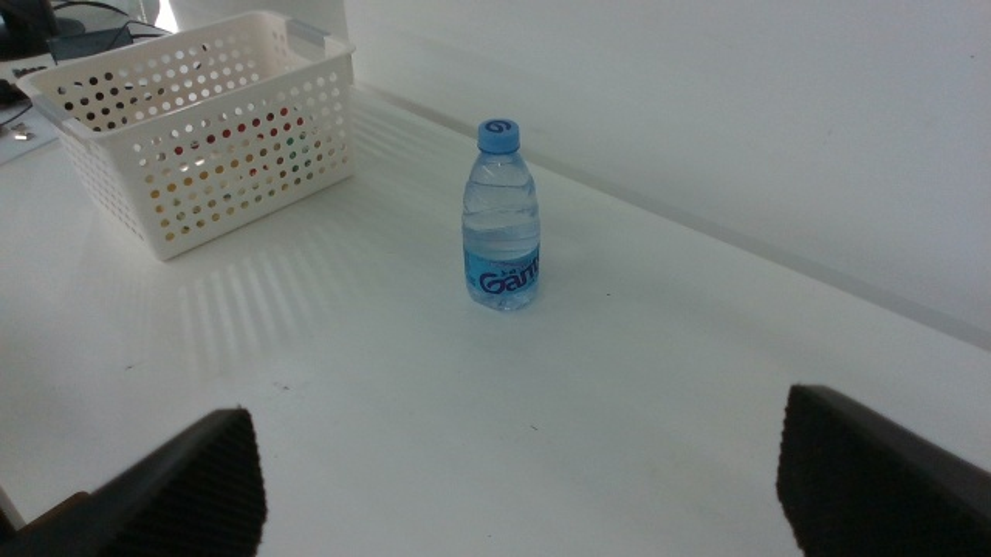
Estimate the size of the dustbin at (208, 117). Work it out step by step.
True span ≈ 28.1 cm
Edges: (79, 175), (352, 54)
Apparent span = √((352 − 79)² + (175 − 54)²) = 299 px
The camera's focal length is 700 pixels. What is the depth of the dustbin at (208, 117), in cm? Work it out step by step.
Distance from the camera = focal length × true span / apparent span = 700 × 28.1 / 299 = 65.8 cm
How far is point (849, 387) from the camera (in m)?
0.525
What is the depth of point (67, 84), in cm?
68.6
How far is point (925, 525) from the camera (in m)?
0.081
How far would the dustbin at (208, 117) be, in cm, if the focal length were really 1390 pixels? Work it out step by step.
Distance from the camera = focal length × true span / apparent span = 1390 × 28.1 / 299 = 130.6 cm
